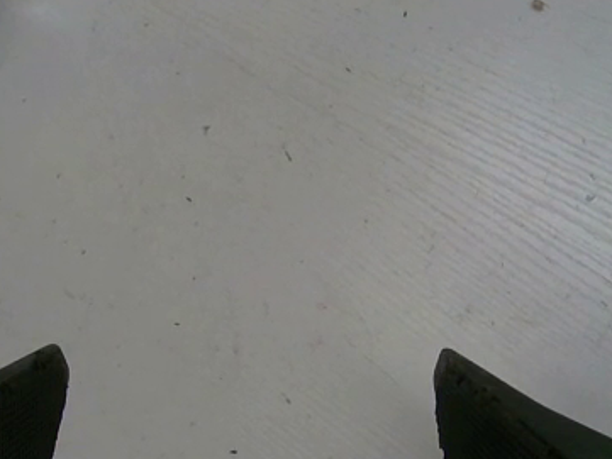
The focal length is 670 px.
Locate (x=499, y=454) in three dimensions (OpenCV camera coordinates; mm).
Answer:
(31, 36, 104)

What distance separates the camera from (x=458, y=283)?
1.056ft

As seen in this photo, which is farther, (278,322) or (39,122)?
(39,122)

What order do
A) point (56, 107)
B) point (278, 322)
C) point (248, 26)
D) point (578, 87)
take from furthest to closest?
point (56, 107), point (248, 26), point (278, 322), point (578, 87)

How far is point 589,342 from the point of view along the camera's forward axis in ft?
0.966

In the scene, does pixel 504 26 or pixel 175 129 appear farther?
pixel 175 129

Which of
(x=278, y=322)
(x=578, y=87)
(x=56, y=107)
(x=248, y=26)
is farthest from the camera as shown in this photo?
(x=56, y=107)

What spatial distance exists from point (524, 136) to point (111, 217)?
0.798 ft

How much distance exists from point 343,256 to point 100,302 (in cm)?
15.7

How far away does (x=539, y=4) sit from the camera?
33.6cm

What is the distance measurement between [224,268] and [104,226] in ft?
0.303

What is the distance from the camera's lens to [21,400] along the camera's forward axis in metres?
0.118

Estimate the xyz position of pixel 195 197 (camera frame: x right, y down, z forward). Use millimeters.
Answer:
(-65, -18, 389)

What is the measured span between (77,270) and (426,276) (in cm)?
21.9

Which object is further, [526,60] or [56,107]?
[56,107]

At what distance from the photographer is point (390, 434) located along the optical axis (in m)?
0.318

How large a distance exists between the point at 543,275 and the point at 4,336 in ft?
1.091

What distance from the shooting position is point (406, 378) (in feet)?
1.054

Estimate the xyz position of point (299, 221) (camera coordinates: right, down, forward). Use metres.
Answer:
(-0.004, -0.004, 0.361)

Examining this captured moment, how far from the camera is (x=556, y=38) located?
33.0 centimetres

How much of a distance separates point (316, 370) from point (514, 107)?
16.2cm

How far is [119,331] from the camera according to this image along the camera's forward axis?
390 mm

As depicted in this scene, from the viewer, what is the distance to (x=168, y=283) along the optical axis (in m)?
0.384
